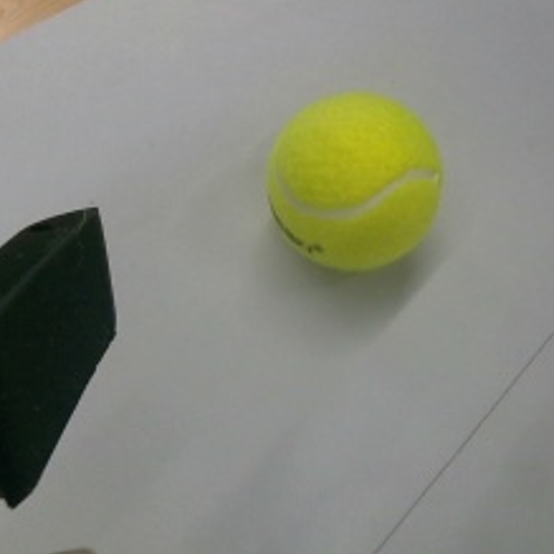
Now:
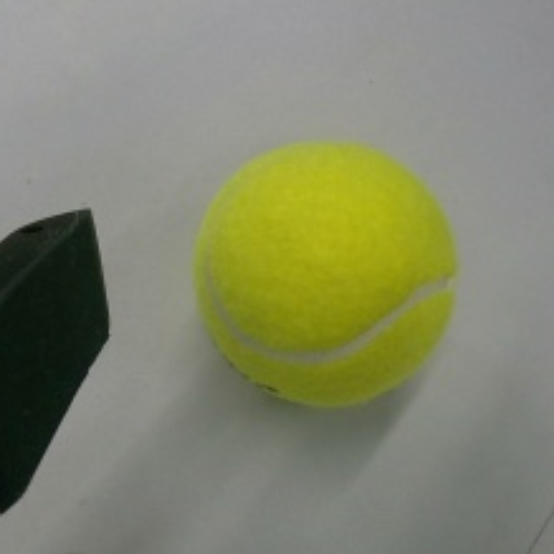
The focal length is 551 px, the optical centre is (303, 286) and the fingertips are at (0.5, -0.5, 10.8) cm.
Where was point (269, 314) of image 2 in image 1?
[317, 184]
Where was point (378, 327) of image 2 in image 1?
[385, 192]
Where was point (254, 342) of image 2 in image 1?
[306, 206]
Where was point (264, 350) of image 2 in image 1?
[313, 211]
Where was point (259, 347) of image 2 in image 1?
[309, 210]
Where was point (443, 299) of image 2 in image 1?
[432, 185]
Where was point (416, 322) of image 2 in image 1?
[411, 193]
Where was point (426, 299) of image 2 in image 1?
[417, 181]
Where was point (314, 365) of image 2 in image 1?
[347, 217]
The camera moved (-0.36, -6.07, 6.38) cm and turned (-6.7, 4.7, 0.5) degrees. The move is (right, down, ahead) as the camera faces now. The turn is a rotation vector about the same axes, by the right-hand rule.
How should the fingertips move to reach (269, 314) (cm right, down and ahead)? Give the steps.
Same point in image 1: (317, 184)
Lens distortion: small
With the camera's turn undone = (317, 184) rotated by (6.7, -4.7, -0.5) degrees = (270, 115)
Disparity in y = 115 - 314 = -199 px
Pixels from centre = 115 - 286 = -171 px
Depth = (focal length · move down - pixels from centre · move ahead) / disparity = (551 · (-6.07) - (-171) · 6.38) / (-199) = (-3344.57 - (-1090.98)) / (-199) = -2253.59 / (-199) = 11.3 cm
Right of the camera = (x - centre x) · depth / focal length = (269 - 303) · 11.3 / 551 = -0.7 cm
Down from the camera = (y - centre y) · depth / focal length = (314 - 286) · 11.3 / 551 = 0.6 cm
From the fingertips = (right, down, depth) - fingertips = (-0.7, 0.6, 11.3) - (0.5, -0.5, 10.8) = (-1.2, 1.1, 0.5) cm
Is that point where the fingertips would close? maybe
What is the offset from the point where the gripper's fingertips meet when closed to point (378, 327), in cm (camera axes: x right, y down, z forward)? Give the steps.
Same point in image 1: (385, 192)
Lens distortion: small
With the camera's turn undone = (385, 192) rotated by (6.7, -4.7, -0.5) degrees = (340, 125)
Disparity in y = 125 - 327 = -202 px
Pixels from centre = 125 - 286 = -161 px
Depth = (focal length · move down - pixels from centre · move ahead) / disparity = (551 · (-6.07) - (-161) · 6.38) / (-202) = (-3344.57 - (-1027.18)) / (-202) = -2317.39 / (-202) = 11.5 cm
Right of the camera = (x - centre x) · depth / focal length = (378 - 303) · 11.5 / 551 = 1.6 cm
Down from the camera = (y - centre y) · depth / focal length = (327 - 286) · 11.5 / 551 = 0.9 cm
From the fingertips = (right, down, depth) - fingertips = (1.6, 0.9, 11.5) - (0.5, -0.5, 10.8) = (1.1, 1.4, 0.7) cm
Is that point where the fingertips would close? maybe
